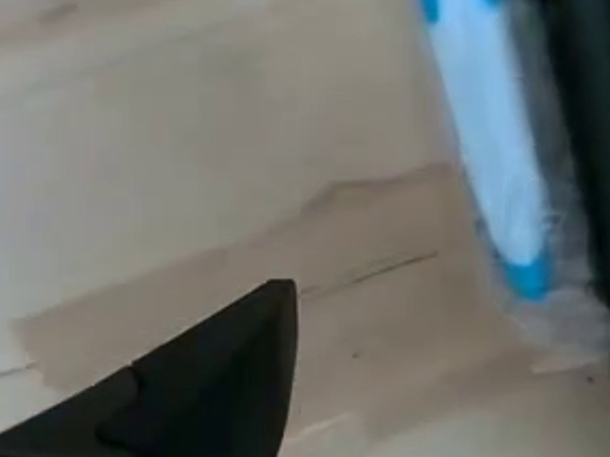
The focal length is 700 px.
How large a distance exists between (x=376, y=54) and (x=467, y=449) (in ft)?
0.28

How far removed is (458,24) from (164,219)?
0.06m

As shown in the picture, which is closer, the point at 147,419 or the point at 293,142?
the point at 147,419

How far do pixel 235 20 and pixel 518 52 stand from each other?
0.153 feet

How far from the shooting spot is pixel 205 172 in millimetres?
123

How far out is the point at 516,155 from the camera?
4.46 inches

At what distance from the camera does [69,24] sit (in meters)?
0.11

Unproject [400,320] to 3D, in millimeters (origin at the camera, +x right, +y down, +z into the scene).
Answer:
(19, 18, 135)

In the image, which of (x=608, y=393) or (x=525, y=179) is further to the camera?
(x=608, y=393)

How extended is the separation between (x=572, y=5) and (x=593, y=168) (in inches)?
1.06

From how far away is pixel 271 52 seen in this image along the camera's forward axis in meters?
0.12

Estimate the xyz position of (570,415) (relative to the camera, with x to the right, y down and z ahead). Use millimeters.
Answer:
(57, 40, 144)

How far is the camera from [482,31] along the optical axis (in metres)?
0.11

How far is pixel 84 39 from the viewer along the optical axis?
115 mm

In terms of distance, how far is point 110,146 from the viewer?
121 mm

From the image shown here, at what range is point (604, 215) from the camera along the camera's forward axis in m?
0.11

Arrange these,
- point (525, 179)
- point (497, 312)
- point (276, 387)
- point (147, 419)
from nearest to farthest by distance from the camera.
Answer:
point (147, 419)
point (276, 387)
point (525, 179)
point (497, 312)

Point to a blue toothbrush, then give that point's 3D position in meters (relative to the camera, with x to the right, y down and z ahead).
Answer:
(458, 41), at (0.025, -0.031, 0.109)
